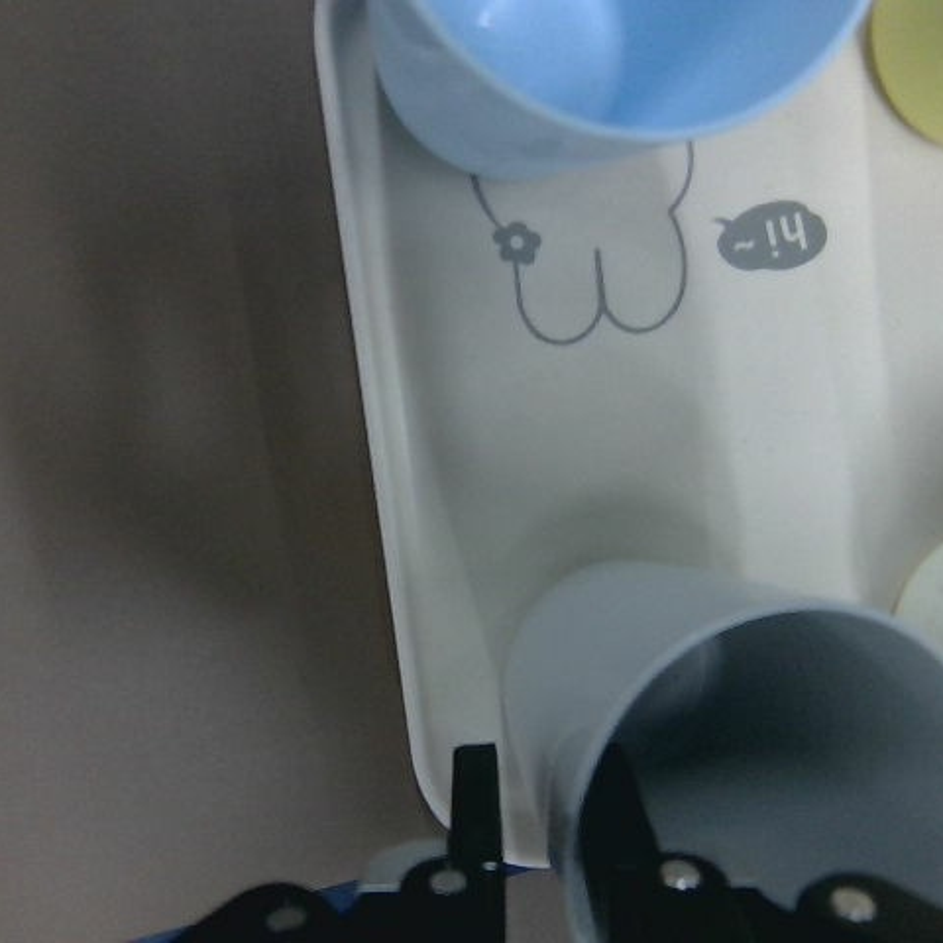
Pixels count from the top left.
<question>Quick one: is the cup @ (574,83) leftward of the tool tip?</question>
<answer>no</answer>
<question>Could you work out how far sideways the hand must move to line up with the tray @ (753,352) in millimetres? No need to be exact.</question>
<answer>56 millimetres to the right</answer>
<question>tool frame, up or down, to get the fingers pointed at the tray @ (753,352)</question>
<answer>up</answer>
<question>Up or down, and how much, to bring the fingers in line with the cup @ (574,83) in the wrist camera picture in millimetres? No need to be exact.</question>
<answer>139 millimetres up</answer>
